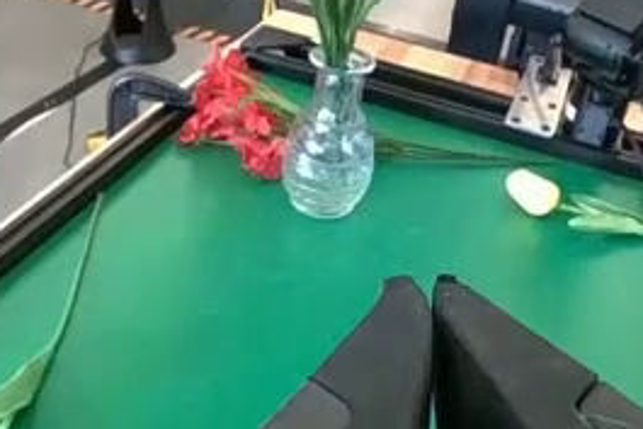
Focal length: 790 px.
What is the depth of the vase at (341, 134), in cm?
62.8
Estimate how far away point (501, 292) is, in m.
0.603
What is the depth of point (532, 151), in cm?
78.7
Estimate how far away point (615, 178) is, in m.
0.765
